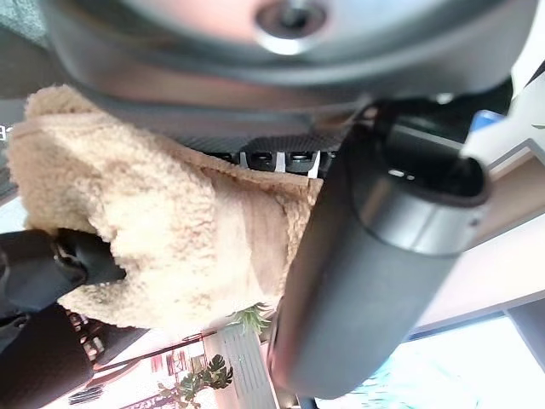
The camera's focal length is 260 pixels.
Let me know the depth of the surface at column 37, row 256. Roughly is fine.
It's roughly 10cm from the lens.
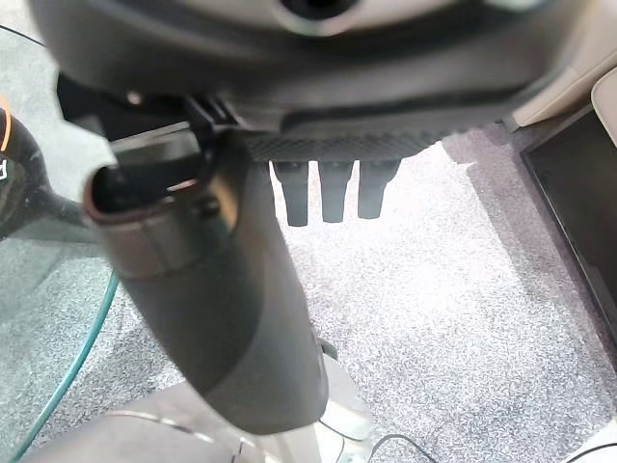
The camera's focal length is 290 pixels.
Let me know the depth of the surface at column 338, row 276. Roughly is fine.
It's roughly 57cm from the lens.
